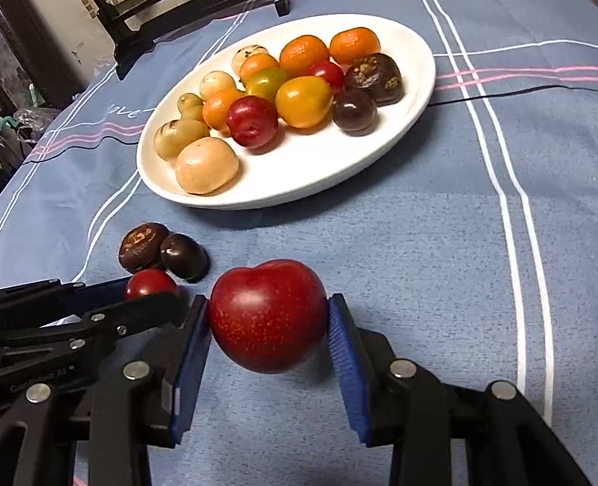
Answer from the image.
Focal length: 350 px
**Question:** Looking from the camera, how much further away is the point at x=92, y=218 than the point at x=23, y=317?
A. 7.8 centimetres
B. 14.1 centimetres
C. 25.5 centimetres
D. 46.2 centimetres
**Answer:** B

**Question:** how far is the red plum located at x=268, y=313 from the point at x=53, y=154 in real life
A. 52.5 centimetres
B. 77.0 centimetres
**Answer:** A

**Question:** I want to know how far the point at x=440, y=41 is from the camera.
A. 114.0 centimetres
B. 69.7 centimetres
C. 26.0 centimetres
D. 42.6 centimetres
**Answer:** C

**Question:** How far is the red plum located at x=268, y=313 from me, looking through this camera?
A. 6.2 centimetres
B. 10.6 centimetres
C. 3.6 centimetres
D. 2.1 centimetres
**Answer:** B

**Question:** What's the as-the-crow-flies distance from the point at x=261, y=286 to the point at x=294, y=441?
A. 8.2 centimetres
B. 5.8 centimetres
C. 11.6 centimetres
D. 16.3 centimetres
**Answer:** A

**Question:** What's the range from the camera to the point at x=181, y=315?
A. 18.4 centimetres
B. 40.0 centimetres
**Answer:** A

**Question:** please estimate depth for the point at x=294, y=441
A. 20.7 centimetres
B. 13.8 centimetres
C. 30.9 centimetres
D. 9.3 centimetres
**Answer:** B

